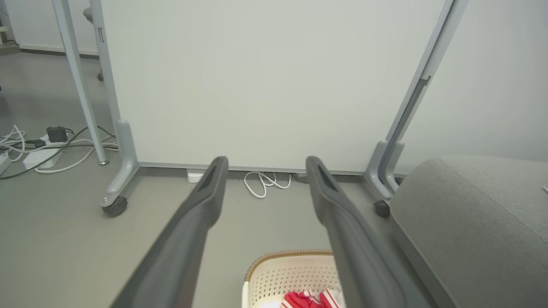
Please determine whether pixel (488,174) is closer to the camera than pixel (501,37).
yes
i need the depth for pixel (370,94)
about 726 mm
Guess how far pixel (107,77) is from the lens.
about 595 mm
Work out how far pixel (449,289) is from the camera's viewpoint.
about 437 mm
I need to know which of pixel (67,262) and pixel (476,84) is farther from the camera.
pixel (476,84)
